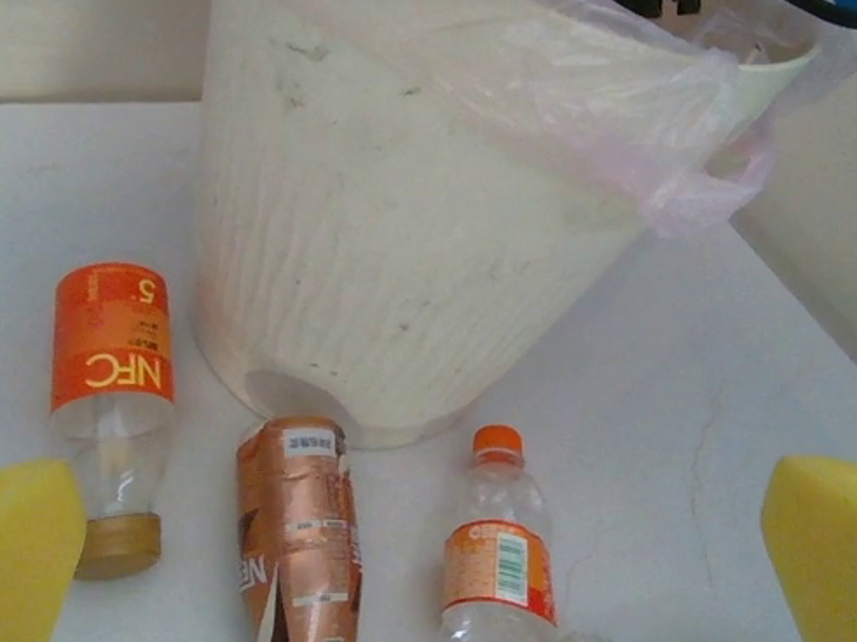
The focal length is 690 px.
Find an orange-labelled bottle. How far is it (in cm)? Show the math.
Pixel: (110, 398)
Opposite edges: (112, 264), (112, 578)
Apparent size = 578 − 264 = 314 px
Actual size ≈ 15.2 cm
Depth = focal length × actual size / apparent size = 690 × 15.2 / 314 = 33.4 cm
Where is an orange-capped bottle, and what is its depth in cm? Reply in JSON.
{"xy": [498, 555], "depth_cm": 33.6}
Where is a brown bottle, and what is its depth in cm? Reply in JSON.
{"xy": [301, 536], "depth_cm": 31.0}
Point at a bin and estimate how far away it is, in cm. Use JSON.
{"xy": [377, 241], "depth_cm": 27.1}
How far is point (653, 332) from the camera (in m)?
0.574
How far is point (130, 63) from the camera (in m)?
0.529
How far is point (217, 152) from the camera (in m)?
0.312
